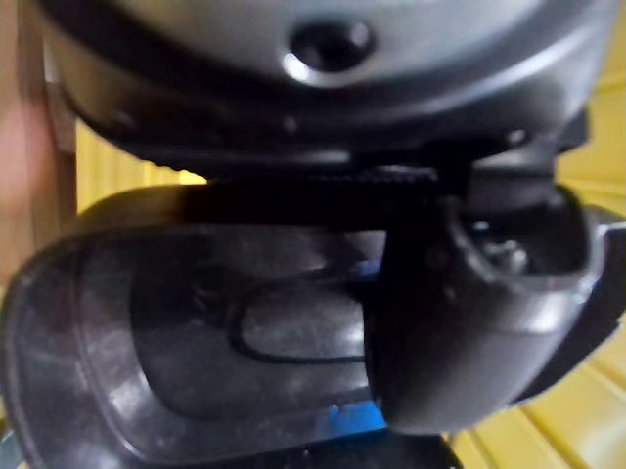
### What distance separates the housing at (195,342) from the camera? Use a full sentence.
Along the camera's viewing axis, the housing at (195,342) is 10.4 centimetres out.

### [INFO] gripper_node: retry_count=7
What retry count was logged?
7 retries

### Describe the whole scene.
Dark, shiny plastic-looking parts fill most of the view, with a rounded piece across the top and a hollow, tube-like piece at the right. Behind them is a yellow surface with lines across it, and a small patch of bright blue shows near the bottom. The image is rather blurry.

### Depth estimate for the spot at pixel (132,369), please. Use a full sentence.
The camera is separated from the spot at pixel (132,369) by 10.4 centimetres.

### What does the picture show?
It shows a blurry close-up of glossy black and grey parts in front of a yellow background.

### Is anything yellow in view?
Yes, there are yellow surfaces in the background.

